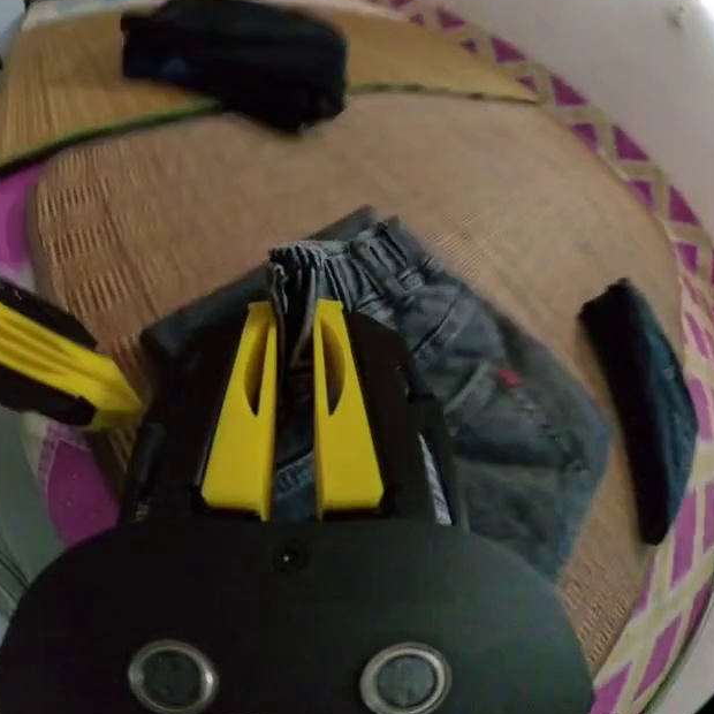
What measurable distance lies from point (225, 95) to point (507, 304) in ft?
1.81

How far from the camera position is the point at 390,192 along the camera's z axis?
1.464ft

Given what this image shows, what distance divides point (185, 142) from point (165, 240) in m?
0.19

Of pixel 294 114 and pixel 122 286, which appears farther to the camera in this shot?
pixel 294 114

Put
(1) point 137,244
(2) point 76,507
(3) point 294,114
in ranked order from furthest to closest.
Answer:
(3) point 294,114 → (1) point 137,244 → (2) point 76,507

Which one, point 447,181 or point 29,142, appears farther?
point 447,181

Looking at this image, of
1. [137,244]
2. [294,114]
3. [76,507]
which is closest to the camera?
[76,507]

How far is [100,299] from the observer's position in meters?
0.24

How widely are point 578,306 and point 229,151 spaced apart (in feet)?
2.02

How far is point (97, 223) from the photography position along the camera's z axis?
259 millimetres

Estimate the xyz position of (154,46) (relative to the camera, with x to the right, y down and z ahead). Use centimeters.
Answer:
(-33.8, -54.4, 33.2)

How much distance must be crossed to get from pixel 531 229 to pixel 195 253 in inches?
22.99

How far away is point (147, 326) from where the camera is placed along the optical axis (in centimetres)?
22.6

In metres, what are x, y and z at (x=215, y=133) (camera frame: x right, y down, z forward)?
(-0.197, -0.324, 0.374)

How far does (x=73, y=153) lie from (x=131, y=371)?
0.34 meters

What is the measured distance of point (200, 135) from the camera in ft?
1.19

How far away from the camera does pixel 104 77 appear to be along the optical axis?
34.0 centimetres

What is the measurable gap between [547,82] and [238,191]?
2081 mm

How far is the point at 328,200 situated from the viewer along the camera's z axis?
0.39 meters

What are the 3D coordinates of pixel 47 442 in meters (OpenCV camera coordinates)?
(-0.250, 0.084, 0.191)

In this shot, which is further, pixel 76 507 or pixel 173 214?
pixel 173 214

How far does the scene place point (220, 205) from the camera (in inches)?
12.85

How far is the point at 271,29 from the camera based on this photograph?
1.248ft
